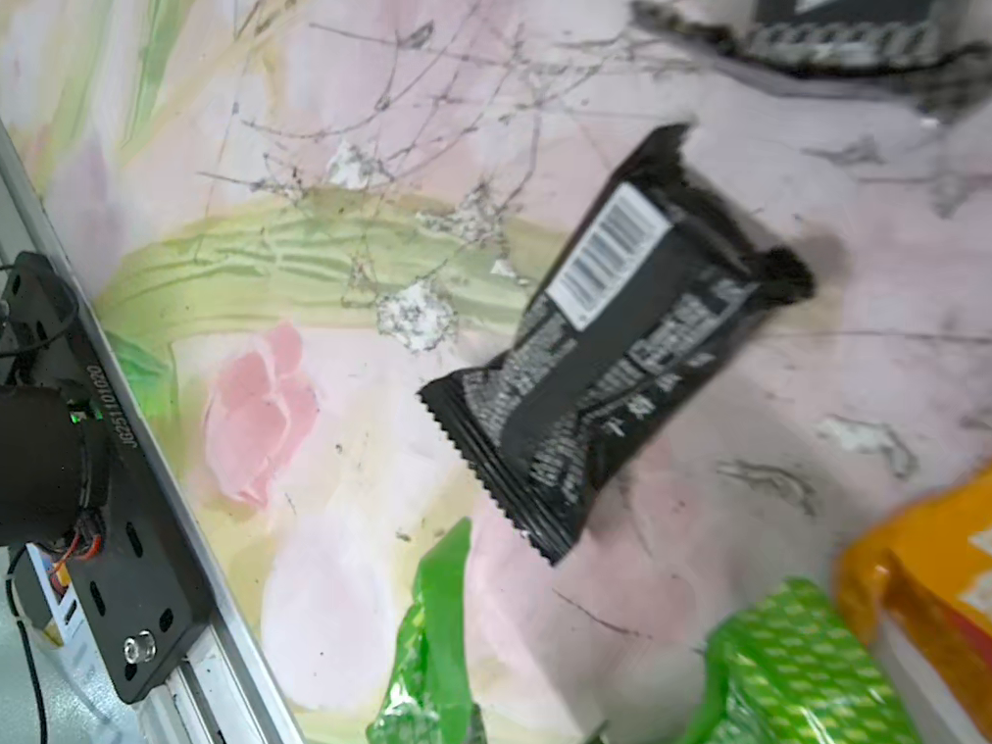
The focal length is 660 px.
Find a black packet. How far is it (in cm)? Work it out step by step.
Location: (658, 290)
Opposite edges: (548, 277), (681, 403)
Apparent size = √((681 - 548)² + (403 - 277)²) = 183 px
True size ≈ 3.9 cm
Distance from the camera = focal length · true size / apparent size = 660 · 3.9 / 183 = 14.1 cm
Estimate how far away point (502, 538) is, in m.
0.178
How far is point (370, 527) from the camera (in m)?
0.207
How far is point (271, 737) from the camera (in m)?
0.240
